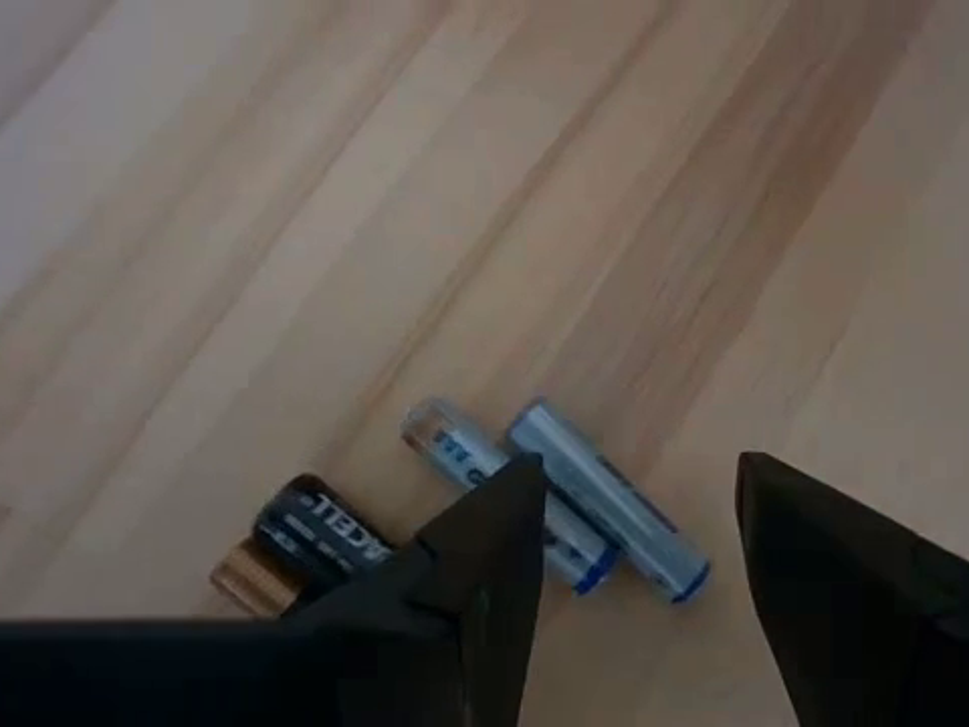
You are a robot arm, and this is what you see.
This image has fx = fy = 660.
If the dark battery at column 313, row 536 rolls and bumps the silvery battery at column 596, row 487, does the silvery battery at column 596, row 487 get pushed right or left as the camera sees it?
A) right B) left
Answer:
A
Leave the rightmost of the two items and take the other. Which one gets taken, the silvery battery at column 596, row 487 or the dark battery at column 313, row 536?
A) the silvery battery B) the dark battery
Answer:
B
